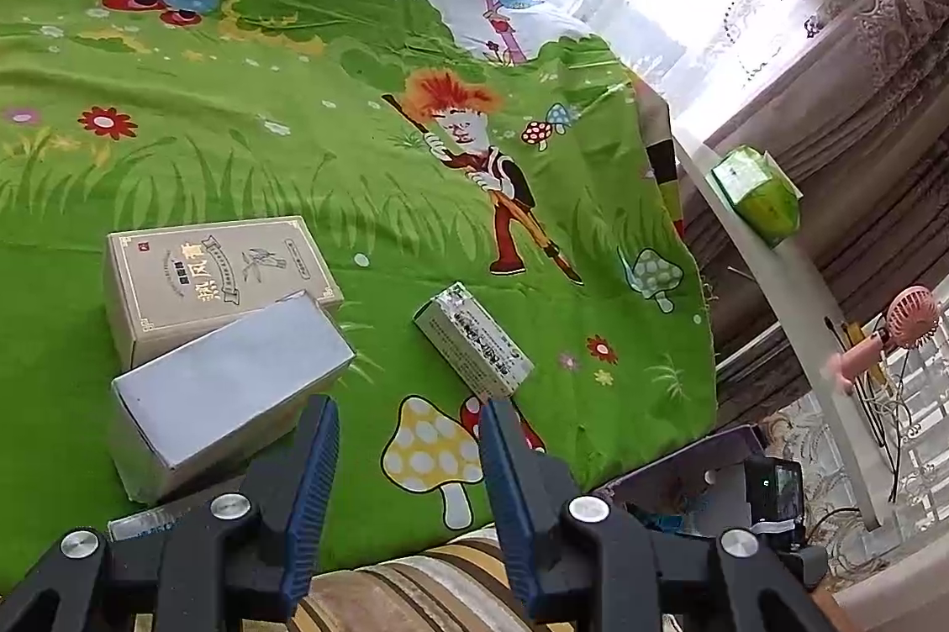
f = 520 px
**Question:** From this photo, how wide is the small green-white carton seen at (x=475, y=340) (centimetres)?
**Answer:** 3.9 cm

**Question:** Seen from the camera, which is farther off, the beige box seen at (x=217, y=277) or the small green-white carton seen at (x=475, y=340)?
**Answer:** the small green-white carton

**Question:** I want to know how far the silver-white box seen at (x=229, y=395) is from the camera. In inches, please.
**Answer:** 6.3 in

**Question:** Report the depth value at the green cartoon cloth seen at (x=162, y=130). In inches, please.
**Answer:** 12.1 in

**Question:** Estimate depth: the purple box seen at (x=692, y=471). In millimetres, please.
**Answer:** 510 mm

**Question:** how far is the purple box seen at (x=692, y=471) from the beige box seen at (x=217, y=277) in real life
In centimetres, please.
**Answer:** 56.4 cm

